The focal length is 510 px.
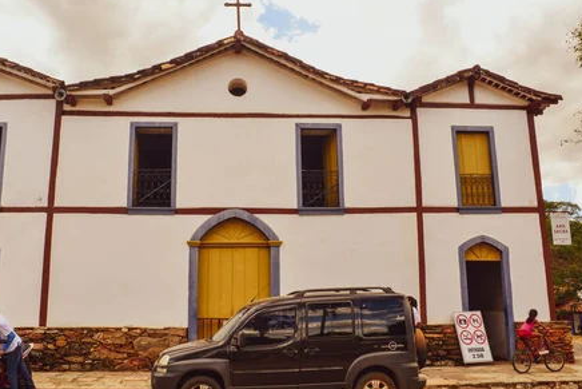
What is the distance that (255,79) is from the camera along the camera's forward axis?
12.6 metres

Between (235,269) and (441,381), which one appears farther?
(235,269)

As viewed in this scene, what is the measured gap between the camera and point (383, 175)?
12.5m

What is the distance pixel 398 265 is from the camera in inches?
475

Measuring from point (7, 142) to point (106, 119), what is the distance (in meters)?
2.36

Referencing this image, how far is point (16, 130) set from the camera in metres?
11.5

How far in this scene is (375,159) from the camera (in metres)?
12.5

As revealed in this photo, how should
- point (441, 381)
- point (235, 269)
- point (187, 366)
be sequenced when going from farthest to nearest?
point (235, 269) > point (441, 381) > point (187, 366)

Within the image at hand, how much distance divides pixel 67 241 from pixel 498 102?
1109 centimetres

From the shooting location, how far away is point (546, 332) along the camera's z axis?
472 inches

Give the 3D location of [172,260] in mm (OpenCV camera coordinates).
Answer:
(-2710, 1498, 11404)

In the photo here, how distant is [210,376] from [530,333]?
7482 millimetres

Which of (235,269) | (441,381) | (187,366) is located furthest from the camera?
(235,269)

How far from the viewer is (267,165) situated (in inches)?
477

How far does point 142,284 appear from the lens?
11.2 m

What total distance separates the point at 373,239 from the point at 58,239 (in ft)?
23.9

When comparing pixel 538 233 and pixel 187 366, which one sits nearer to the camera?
pixel 187 366

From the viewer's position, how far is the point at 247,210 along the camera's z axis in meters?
11.9

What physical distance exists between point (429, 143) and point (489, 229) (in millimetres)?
2506

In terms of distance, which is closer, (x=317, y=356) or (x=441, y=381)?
(x=317, y=356)

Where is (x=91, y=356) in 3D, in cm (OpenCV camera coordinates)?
(-438, 355, 1077)

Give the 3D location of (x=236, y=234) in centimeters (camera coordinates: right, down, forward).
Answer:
(-128, 94, 1186)

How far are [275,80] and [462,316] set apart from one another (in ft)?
23.4
